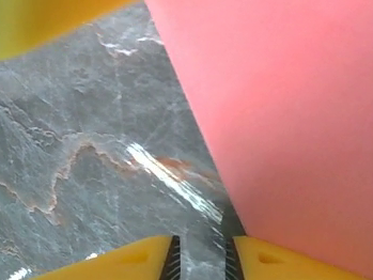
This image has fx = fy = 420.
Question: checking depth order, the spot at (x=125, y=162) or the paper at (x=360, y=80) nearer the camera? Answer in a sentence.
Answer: Of the spot at (x=125, y=162) and the paper at (x=360, y=80), the shallower in depth is the paper at (x=360, y=80).

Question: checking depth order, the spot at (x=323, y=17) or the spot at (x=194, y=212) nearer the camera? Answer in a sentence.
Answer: Of the spot at (x=323, y=17) and the spot at (x=194, y=212), the shallower in depth is the spot at (x=323, y=17).

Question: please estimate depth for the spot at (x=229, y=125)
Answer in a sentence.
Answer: From where the picture was taken, the spot at (x=229, y=125) is about 8.6 centimeters away.

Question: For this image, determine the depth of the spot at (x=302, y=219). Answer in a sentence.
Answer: The spot at (x=302, y=219) appears at a camera distance of 8.1 centimeters.

